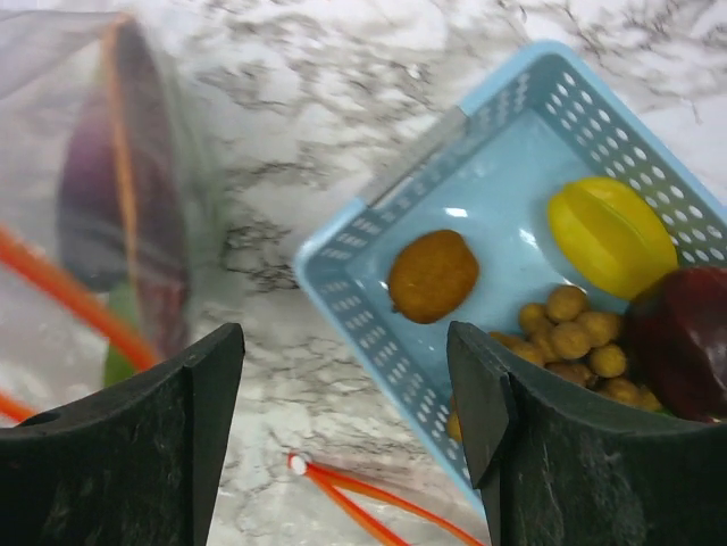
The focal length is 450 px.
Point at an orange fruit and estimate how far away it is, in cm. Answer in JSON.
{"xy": [432, 276], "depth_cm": 30.6}
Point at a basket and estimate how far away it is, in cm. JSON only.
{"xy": [353, 296], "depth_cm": 33.5}
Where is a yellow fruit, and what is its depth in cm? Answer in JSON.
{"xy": [612, 233], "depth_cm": 27.7}
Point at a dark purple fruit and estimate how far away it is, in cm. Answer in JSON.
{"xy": [687, 342], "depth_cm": 22.4}
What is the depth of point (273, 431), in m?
0.39
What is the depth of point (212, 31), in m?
0.39
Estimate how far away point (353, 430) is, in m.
0.37
